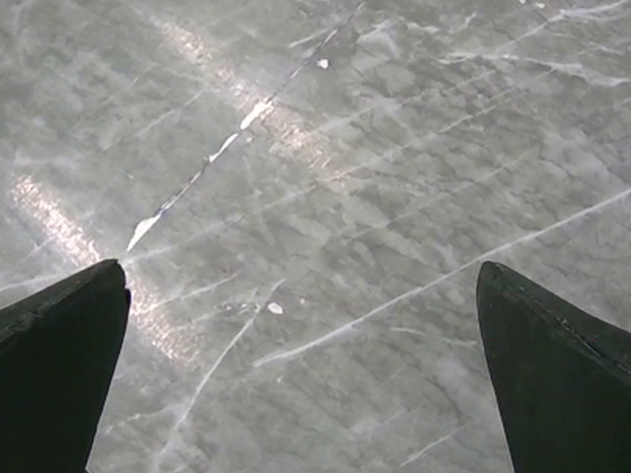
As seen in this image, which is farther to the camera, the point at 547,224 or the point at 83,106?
the point at 83,106

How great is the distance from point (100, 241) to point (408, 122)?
0.615ft

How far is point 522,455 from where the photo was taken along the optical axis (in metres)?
0.119

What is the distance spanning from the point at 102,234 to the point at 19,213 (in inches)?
2.04

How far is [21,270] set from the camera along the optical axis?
0.352m

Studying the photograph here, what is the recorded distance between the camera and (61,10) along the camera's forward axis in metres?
0.365

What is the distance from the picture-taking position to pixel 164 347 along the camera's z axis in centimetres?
34.3

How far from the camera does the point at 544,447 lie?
0.348ft

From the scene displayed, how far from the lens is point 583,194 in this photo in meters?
0.336

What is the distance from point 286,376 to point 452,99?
0.591ft

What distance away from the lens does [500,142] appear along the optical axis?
1.119ft

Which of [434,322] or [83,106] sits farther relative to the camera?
[83,106]

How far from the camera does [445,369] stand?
33.2cm

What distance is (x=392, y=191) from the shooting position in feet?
1.124

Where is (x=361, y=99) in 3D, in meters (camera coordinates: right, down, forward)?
(0.026, -0.079, 0.348)

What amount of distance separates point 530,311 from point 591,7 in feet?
0.987

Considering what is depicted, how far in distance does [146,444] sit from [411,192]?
0.655 feet

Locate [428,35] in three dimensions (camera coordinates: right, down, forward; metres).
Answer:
(0.066, -0.117, 0.349)

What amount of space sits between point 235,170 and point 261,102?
4.3cm

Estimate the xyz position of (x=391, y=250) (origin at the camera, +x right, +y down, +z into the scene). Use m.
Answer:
(0.042, 0.007, 0.340)
